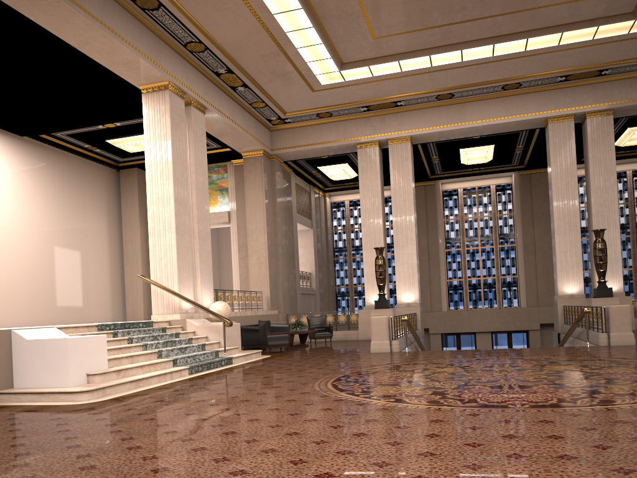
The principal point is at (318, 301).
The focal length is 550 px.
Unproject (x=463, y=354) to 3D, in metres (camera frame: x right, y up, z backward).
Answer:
(2.85, -1.03, -10.77)

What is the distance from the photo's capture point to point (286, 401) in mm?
6213

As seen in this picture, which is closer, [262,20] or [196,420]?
[196,420]

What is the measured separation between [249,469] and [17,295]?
14.0 m

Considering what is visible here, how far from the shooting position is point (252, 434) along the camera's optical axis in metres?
4.57

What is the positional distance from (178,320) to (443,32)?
9174 millimetres

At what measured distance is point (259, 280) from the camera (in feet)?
59.0

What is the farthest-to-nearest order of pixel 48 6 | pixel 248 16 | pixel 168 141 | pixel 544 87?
pixel 544 87, pixel 168 141, pixel 248 16, pixel 48 6

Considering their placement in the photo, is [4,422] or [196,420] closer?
[196,420]

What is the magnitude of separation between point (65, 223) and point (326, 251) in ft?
37.6

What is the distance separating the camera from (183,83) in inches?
506

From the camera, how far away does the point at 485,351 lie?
436 inches

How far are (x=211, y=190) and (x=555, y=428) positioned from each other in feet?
55.1

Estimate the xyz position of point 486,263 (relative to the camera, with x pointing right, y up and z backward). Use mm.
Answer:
(7265, 1662, -23749)

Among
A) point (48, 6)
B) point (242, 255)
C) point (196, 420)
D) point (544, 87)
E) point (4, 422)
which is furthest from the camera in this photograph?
point (242, 255)

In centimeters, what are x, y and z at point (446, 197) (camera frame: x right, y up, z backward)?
(567, 461, -2420)

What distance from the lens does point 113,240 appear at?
19228mm

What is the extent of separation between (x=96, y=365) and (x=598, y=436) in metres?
6.55

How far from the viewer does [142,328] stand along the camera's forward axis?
1080cm

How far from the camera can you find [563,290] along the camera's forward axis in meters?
16.1

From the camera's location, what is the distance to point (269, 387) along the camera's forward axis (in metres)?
7.43

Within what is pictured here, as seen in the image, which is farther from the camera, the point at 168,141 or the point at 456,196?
the point at 456,196

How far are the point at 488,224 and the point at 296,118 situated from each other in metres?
10.4
